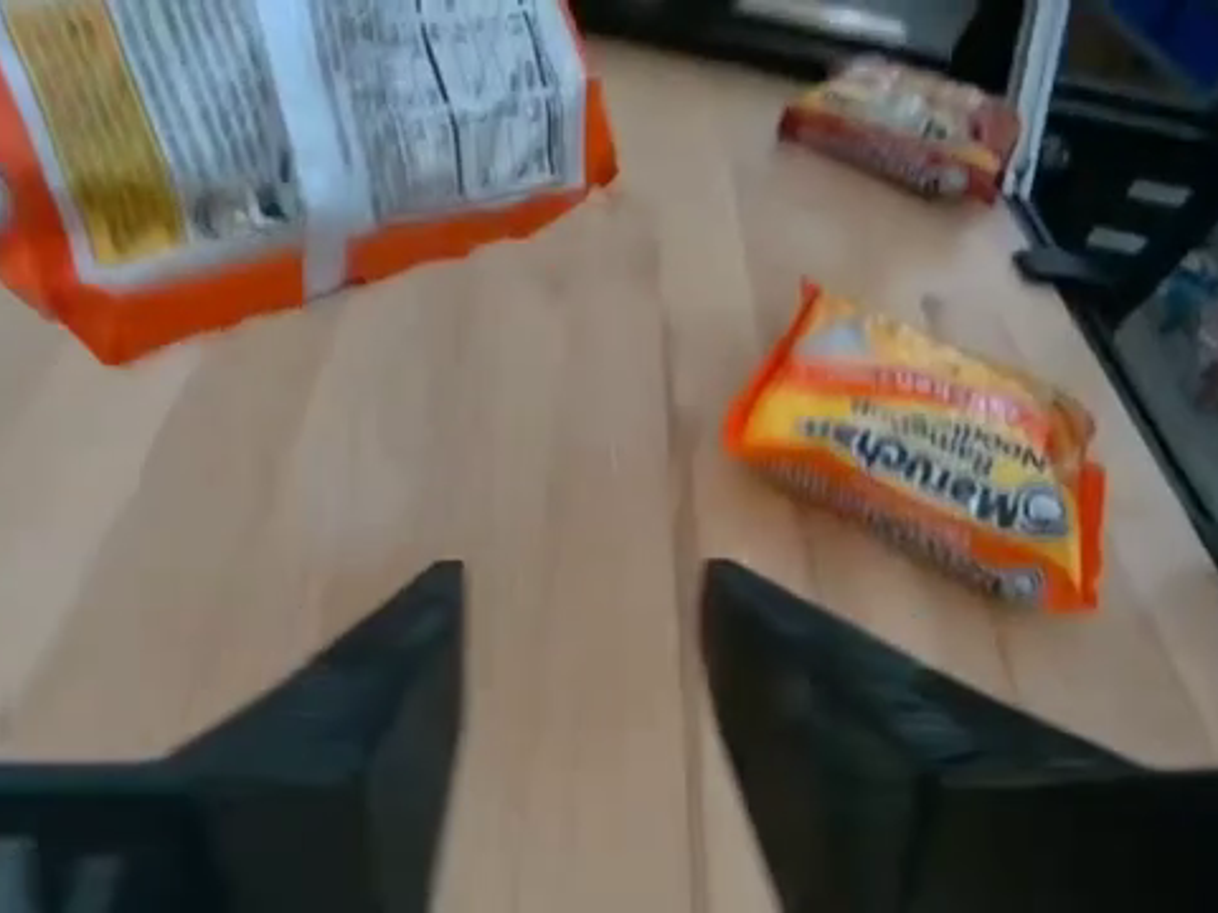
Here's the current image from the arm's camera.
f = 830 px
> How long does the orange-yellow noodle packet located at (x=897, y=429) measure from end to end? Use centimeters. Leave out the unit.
13.3
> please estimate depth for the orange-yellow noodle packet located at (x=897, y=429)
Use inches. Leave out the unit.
11.9
